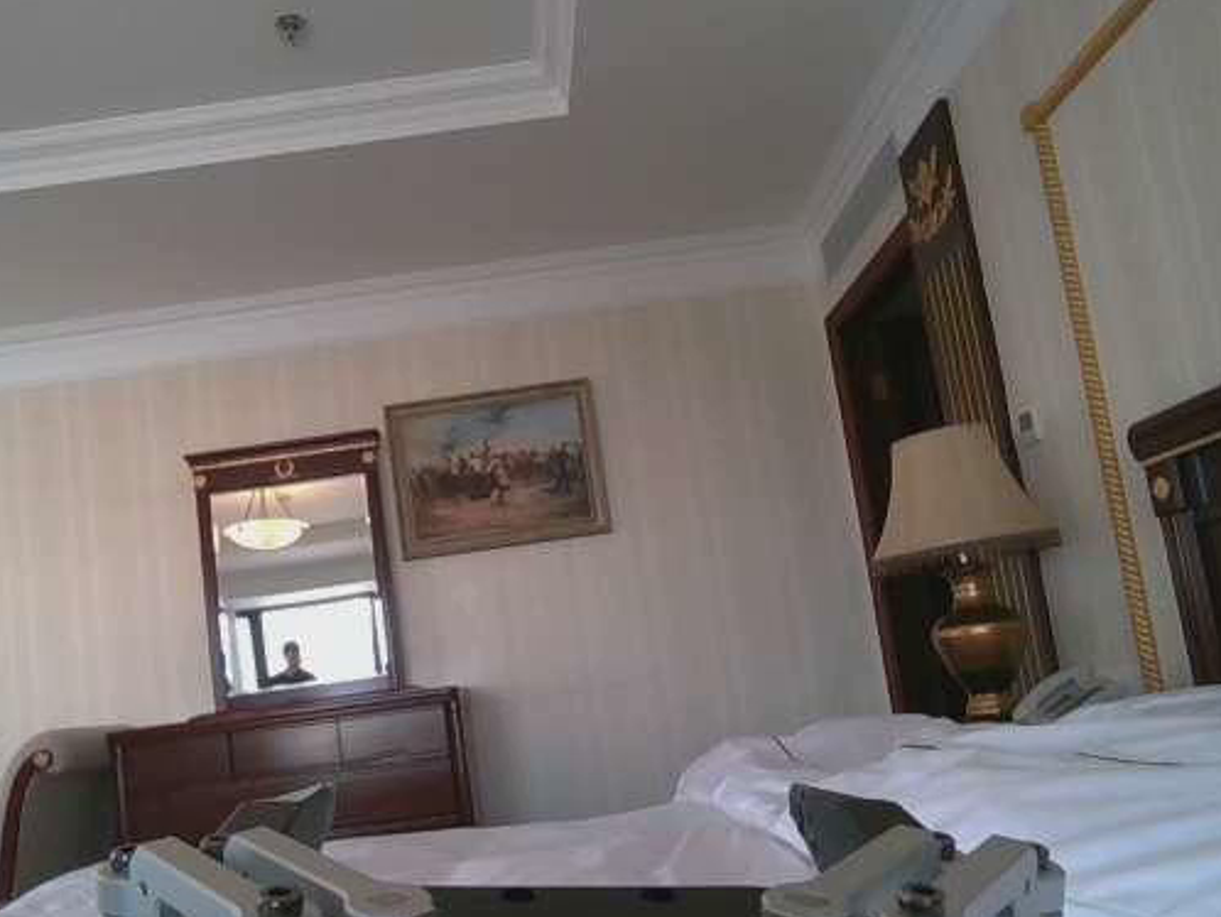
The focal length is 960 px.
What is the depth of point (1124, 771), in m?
0.645
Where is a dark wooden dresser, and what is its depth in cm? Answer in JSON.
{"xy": [391, 746], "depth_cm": 307.6}
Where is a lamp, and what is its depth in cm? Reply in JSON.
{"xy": [957, 503], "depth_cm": 221.9}
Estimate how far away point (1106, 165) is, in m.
1.945
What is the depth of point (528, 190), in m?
3.214
